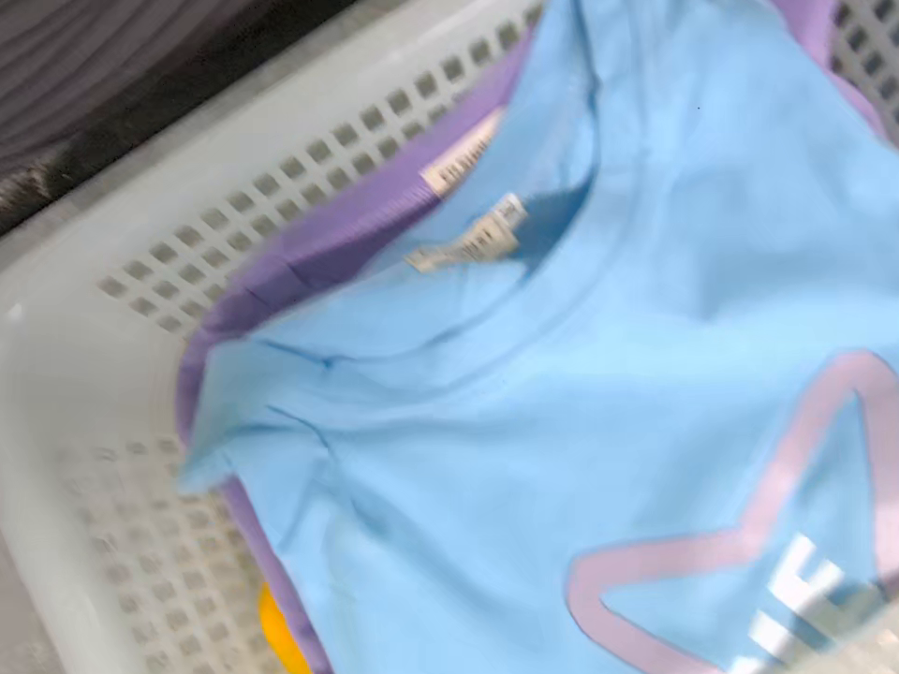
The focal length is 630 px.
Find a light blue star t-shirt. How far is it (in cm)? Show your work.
Position in the image: (611, 447)
Edges: (423, 137), (772, 667)
Span in the image = sqrt((772 - 423)^2 + (667 - 137)^2) = 635 px
Real span: about 21.0 cm
Distance = focal length * real span / span in the image = 630 * 21.0 / 635 = 20.8 cm
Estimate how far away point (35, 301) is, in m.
0.20
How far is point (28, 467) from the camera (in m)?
0.20
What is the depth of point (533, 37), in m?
0.21
